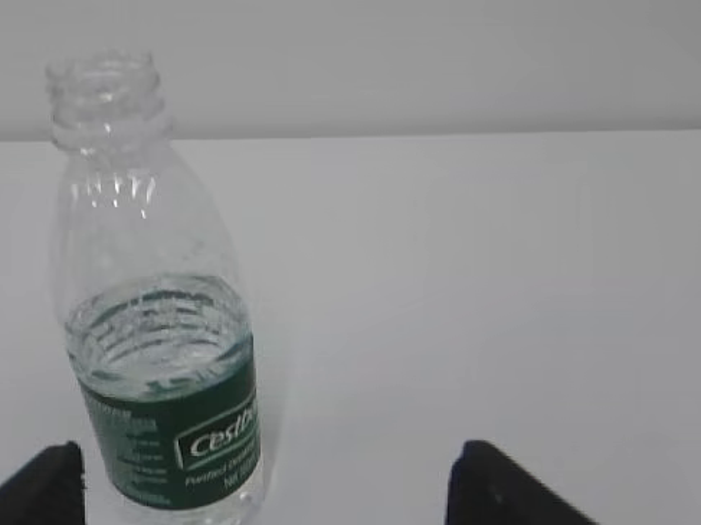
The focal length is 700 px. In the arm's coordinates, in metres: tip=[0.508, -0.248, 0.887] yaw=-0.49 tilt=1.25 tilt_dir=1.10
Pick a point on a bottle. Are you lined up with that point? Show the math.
Bottle: pixel (164, 360)
Spot straight below the gripper: below the image
Offset right in the image ≈ -0.031 m
Offset up in the image ≈ 0.077 m
Image right, in the arm's axes = (cos(yaw), sin(yaw)) = (cos(-0.49), sin(-0.49)) = (0.882, -0.471)
Image up, in the arm's axes = (-sin(yaw), cos(yaw)) = (0.471, 0.882)
Move = offset right × image right + offset up × image up = -0.031 × (0.882, -0.471) + 0.077 × (0.471, 0.882) = (0.009, 0.083) m
New position = tip + move = (0.508, -0.248) + (0.009, 0.083) = (0.517, -0.165) m
Distance to move = √(0.009² + 0.083²) = 0.083 m
Lined up (within 0.02 m)? 0.083 ≥ 0.02, so no
